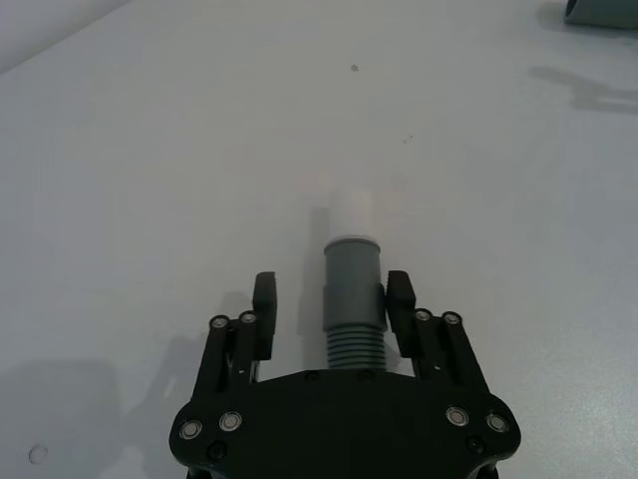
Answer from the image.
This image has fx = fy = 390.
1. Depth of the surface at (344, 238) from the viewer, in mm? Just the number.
180
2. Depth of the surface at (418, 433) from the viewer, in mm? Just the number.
98
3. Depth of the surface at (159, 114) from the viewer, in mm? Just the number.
249
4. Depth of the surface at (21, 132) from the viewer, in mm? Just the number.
251
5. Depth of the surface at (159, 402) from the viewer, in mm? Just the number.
170
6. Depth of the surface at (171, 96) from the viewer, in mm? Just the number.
256
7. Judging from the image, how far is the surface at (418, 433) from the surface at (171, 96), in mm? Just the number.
246
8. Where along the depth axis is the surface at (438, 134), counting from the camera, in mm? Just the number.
225
